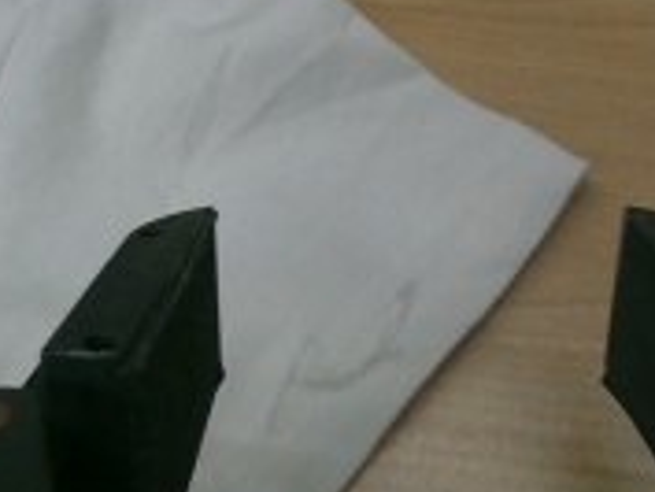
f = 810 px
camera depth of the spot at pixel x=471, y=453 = 0.127 m
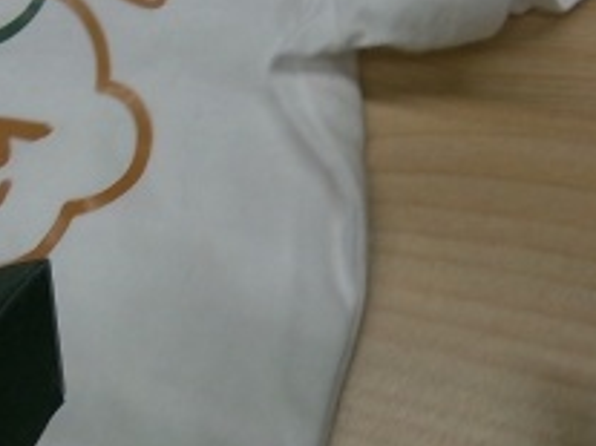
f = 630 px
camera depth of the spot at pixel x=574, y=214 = 0.134 m
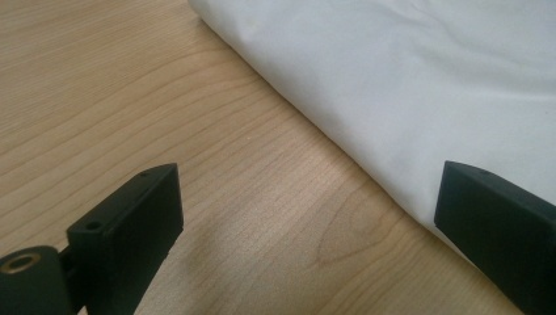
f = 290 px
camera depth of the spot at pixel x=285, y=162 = 0.134 m
